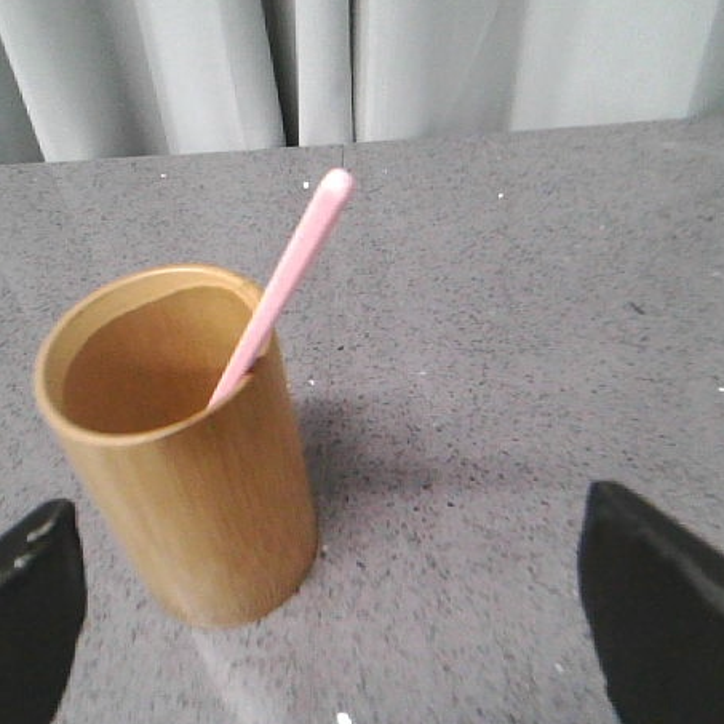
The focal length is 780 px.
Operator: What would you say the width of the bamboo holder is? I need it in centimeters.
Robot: 7.4 cm.
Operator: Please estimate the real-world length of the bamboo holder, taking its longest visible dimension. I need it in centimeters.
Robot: 14.6 cm.
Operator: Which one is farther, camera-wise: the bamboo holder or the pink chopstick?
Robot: The bamboo holder.
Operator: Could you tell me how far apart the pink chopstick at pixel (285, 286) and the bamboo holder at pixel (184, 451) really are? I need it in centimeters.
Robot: 6.6 cm.
